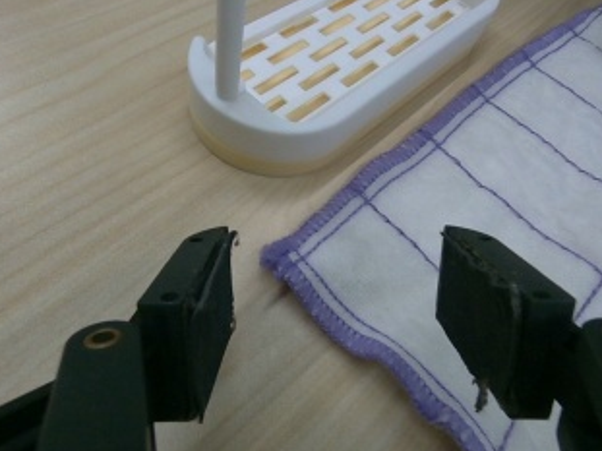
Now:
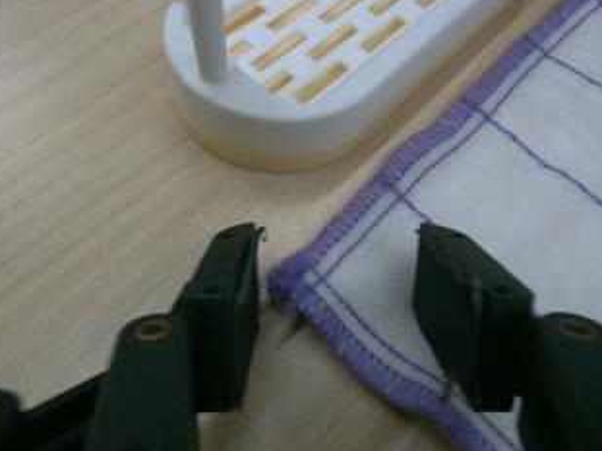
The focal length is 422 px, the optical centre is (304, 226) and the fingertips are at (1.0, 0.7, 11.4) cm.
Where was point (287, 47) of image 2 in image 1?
[283, 78]
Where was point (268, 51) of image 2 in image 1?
[267, 79]
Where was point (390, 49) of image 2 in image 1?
[364, 86]
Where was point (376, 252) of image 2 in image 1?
[346, 241]
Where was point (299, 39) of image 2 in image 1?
[292, 72]
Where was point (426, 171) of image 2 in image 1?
[388, 183]
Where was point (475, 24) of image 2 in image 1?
[432, 72]
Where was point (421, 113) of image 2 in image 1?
[386, 138]
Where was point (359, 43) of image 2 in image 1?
[340, 79]
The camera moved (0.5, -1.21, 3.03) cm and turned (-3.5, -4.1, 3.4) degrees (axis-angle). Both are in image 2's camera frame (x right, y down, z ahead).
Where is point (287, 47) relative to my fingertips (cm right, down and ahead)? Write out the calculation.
Same point in image 1: (283, 78)
Lens distortion: small
Without the rotation = (283, 78) rotated by (3.5, 4.1, -3.4) degrees = (303, 49)
Disparity in x = 303 - 287 = 16 px
Pixels from centre = 303 - 304 = -1 px
Depth = (focal length * move right - pixels from centre * move ahead) / disparity = (422 * 0.5 - (-1) * 3.03) / 16 = (211 - (-3.03)) / 16 = 214.03 / 16 = 13.4 cm
Right of the camera = (x - centre x) * depth / focal length = (287 - 304) * 13.4 / 422 = -0.5 cm
Down from the camera = (y - centre y) * depth / focal length = (47 - 226) * 13.4 / 422 = -5.7 cm
Offset = (right, down, depth) - fingertips = (-0.5, -5.7, 13.4) - (1.0, 0.7, 11.4) = (-1.5, -6.4, 2.0) cm
Would closing now pinch that exact spot? no
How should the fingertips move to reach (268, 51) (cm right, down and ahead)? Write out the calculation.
Same point in image 1: (267, 79)
Lens distortion: small
Without the rotation = (267, 79) rotated by (3.5, 4.1, -3.4) degrees = (287, 52)
Disparity in x = 287 - 268 = 19 px
Pixels from centre = 287 - 304 = -17 px
Depth = (focal length * move right - pixels from centre * move ahead) / disparity = (422 * 0.5 - (-17) * 3.03) / 19 = (211 - (-51.51)) / 19 = 262.51 / 19 = 13.8 cm
Right of the camera = (x - centre x) * depth / focal length = (268 - 304) * 13.8 / 422 = -1.2 cm
Down from the camera = (y - centre y) * depth / focal length = (51 - 226) * 13.8 / 422 = -5.7 cm
Offset = (right, down, depth) - fingertips = (-1.2, -5.7, 13.8) - (1.0, 0.7, 11.4) = (-2.2, -6.4, 2.4) cm
Would closing now pinch that exact spot? no
